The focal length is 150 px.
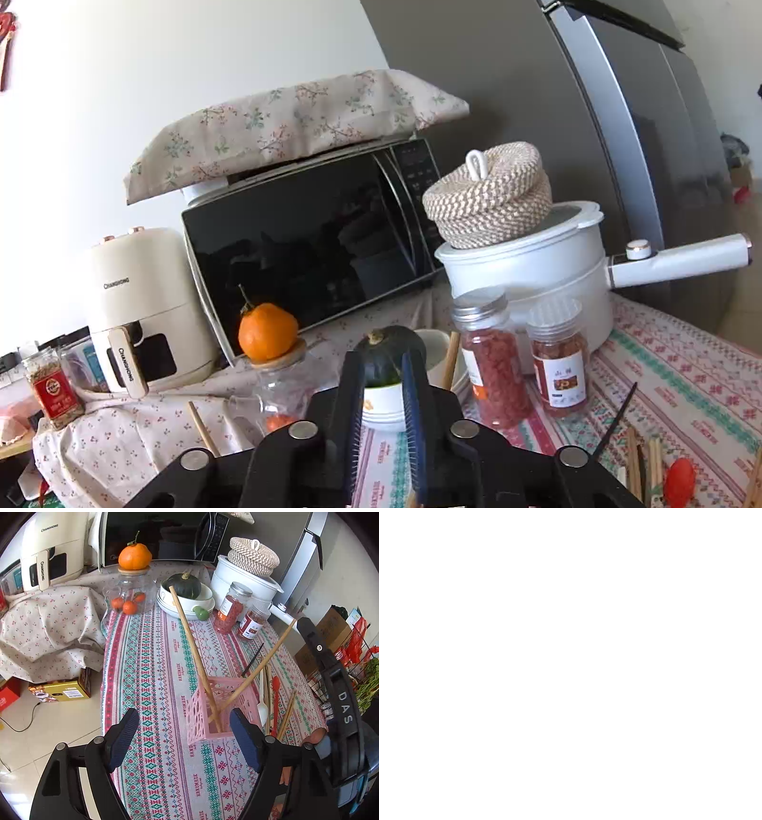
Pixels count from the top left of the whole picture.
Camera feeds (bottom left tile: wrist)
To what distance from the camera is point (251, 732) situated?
78 millimetres

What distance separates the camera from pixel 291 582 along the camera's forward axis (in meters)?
0.41

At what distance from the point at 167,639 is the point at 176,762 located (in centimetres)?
26.3

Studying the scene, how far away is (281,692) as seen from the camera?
32.9 centimetres

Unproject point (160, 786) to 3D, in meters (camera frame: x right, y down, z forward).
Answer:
(-0.038, 0.174, 0.169)

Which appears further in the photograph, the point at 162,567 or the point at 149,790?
the point at 162,567

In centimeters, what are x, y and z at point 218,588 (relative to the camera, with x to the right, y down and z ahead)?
(10.5, -26.5, 39.7)

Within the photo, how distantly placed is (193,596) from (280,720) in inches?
15.14

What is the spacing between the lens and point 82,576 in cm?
29.6

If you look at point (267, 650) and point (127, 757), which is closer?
point (127, 757)

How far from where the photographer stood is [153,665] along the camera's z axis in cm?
29.0

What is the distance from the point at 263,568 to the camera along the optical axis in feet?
0.91

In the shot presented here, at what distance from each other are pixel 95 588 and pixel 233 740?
21.37 inches

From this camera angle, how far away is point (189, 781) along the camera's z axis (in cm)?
18.2

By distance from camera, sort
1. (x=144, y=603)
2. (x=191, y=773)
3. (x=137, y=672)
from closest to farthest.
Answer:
(x=191, y=773), (x=137, y=672), (x=144, y=603)

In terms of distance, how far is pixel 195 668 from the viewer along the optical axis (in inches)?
12.22

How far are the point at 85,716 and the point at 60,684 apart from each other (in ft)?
0.54
